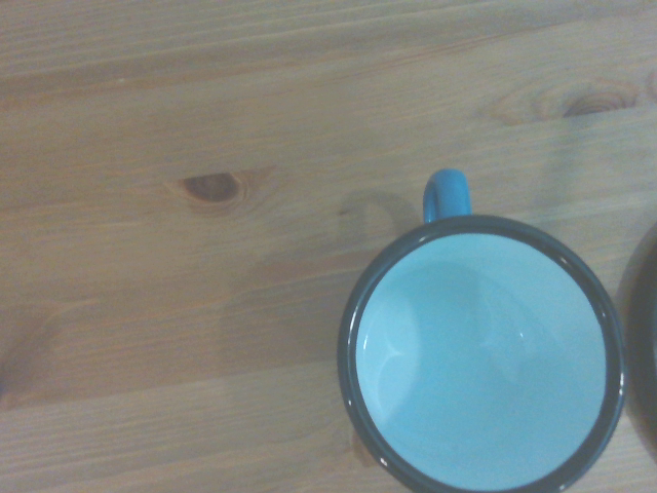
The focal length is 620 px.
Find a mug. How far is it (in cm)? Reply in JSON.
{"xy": [482, 354], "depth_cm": 27.2}
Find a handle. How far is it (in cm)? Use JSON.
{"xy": [449, 196], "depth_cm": 22.8}
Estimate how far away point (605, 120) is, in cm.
29.2
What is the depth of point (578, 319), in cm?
21.3
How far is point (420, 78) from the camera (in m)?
0.298
